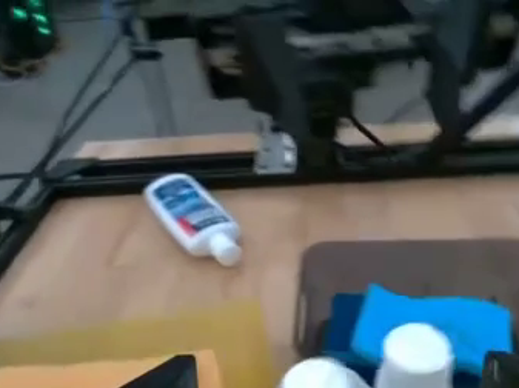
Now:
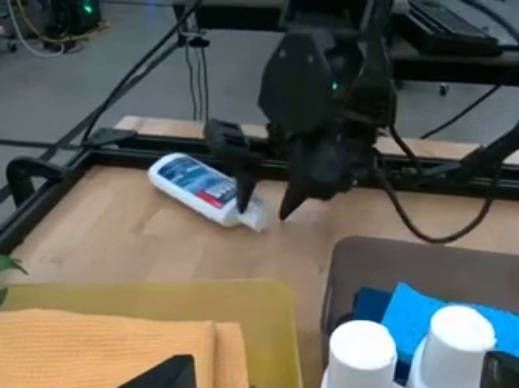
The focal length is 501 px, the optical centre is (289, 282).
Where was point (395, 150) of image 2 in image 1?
[358, 139]
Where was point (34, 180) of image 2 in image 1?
[0, 224]
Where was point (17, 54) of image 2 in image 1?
out of view
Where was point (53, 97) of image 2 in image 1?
[20, 126]
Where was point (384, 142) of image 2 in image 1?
[346, 133]
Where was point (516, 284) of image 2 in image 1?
[491, 267]
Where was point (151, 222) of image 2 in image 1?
[121, 252]
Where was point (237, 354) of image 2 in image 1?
[214, 384]
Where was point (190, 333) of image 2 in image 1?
hidden
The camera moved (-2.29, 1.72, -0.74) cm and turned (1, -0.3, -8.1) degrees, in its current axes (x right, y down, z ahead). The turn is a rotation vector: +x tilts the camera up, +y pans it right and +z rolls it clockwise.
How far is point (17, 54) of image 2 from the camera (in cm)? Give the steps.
Match in image 1: out of view, so can't triangulate
Depth ≈ 375.6 cm
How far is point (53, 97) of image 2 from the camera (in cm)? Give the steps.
Match in image 1: (20, 126)
Lens distortion: small
Corrected for the turn = (20, 126) rotated by (-1, 0.3, 8.1) degrees = (49, 100)
Disparity in x = 49 - 53 = -4 px, too small to triangulate
Depth ≈ 312.2 cm
